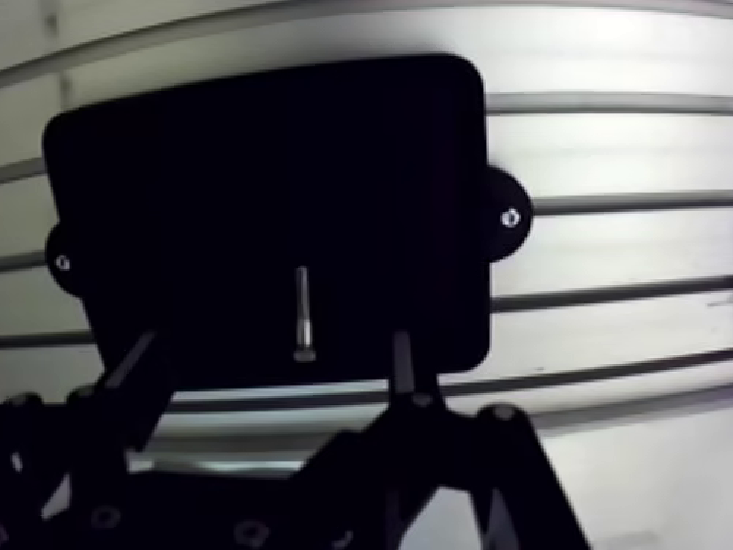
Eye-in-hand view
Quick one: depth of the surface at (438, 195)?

24.1 centimeters

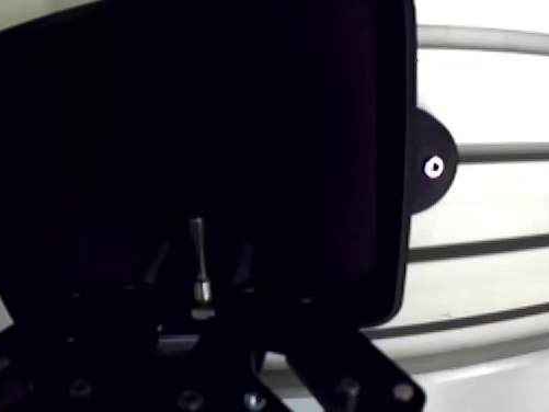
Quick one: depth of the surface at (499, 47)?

14.8 centimeters

